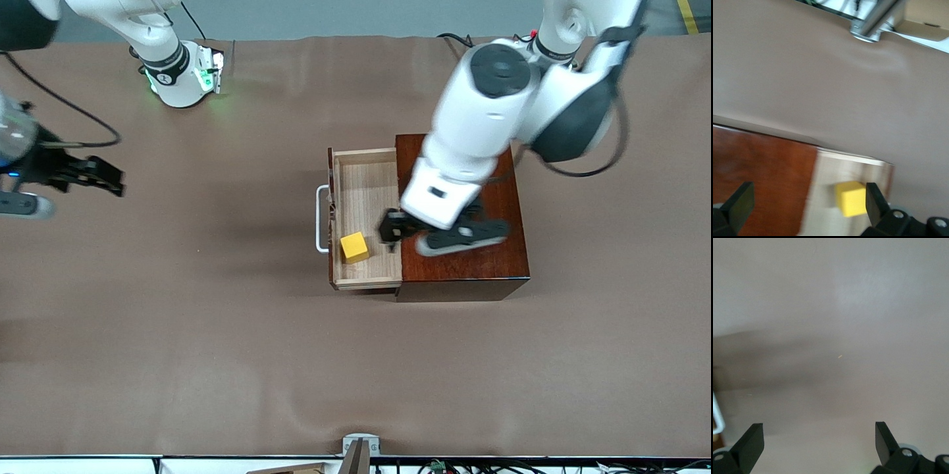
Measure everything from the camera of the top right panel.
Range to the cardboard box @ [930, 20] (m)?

0.517 meters

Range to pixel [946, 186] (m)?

0.600 meters

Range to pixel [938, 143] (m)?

0.597 meters

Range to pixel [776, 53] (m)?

0.495 meters

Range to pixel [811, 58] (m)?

0.516 meters

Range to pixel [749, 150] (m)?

0.279 meters

